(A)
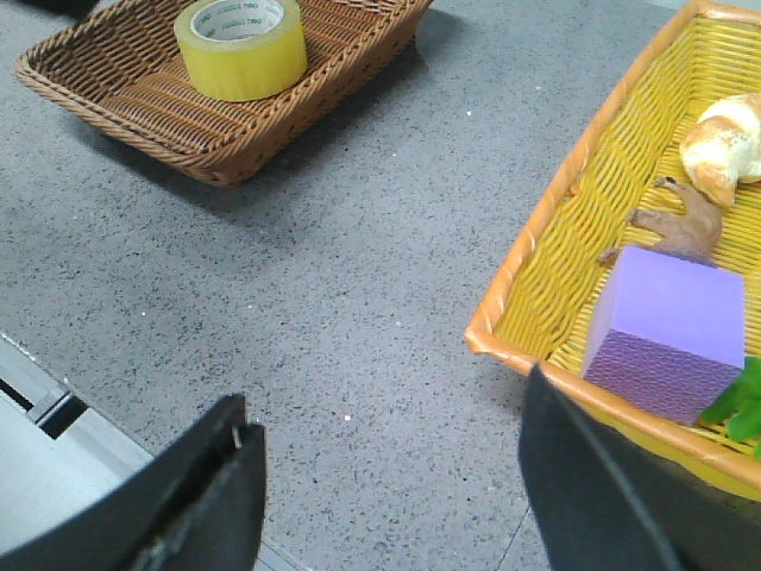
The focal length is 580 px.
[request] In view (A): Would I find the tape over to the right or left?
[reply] left
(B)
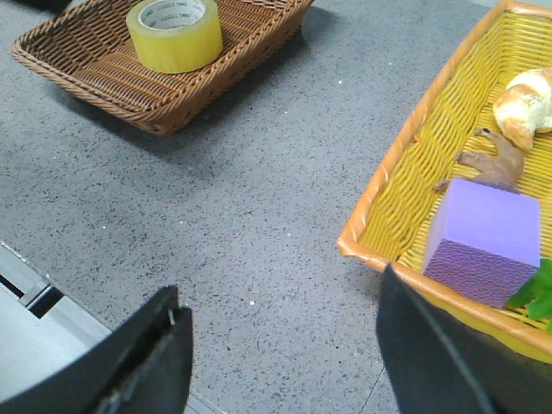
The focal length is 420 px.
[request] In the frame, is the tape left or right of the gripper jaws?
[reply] left
